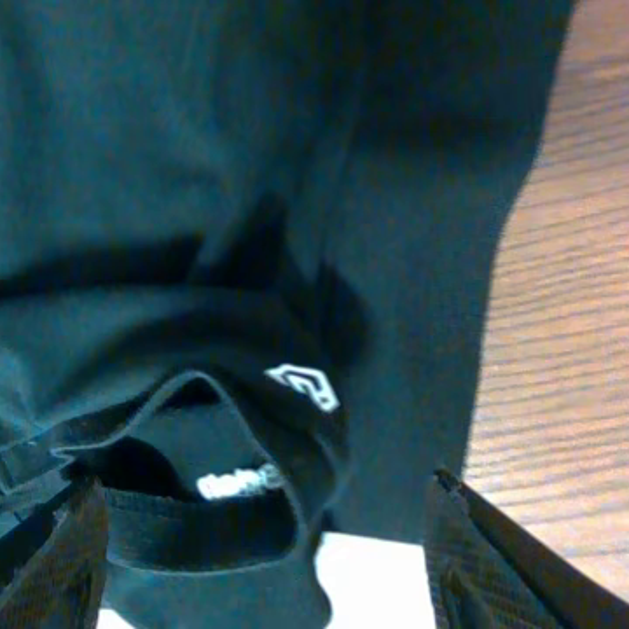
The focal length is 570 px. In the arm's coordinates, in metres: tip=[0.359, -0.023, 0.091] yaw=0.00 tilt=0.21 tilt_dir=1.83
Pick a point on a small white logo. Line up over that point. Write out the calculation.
Small white logo: at (303, 378)
Where the gripper would land: (272, 398)
Offset right in the picture ≈ 0.008 m
Offset up in the picture ≈ 0.004 m
Picture right, in the arm's axes = (cos(yaw), sin(yaw)) = (cos(0.00), sin(0.00)) = (1.000, 0.000)
Picture up, in the arm's axes = (-sin(yaw), cos(yaw)) = (0.000, 1.000)
Move = offset right × picture right + offset up × picture up = 0.008 × (1.000, 0.000) + 0.004 × (0.000, 1.000) = (0.008, 0.004) m
Goal = tip + move = (0.359, -0.023) + (0.008, 0.004) = (0.367, -0.019) m
Distance to move = √(0.008² + 0.004²) = 0.009 m
Lined up to begin with (within 0.02 m)? 0.009 < 0.02, so yes
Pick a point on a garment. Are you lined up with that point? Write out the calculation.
Garment: at (39, 186)
Where the gripper would land: (272, 398)
Offset right in the picture ≈ -0.076 m
Offset up in the picture ≈ 0.054 m
Picture right, in the arm's axes = (cos(yaw), sin(yaw)) = (cos(0.00), sin(0.00)) = (1.000, 0.000)
Picture up, in the arm's axes = (-sin(yaw), cos(yaw)) = (0.000, 1.000)
Move = offset right × picture right + offset up × picture up = -0.076 × (1.000, 0.000) + 0.054 × (0.000, 1.000) = (-0.076, 0.054) m
Goal = tip + move = (0.359, -0.023) + (-0.076, 0.054) = (0.283, 0.031) m
Distance to move = √((-0.076)² + 0.054²) = 0.093 m
Lined up (within 0.02 m)? 0.093 ≥ 0.02, so no
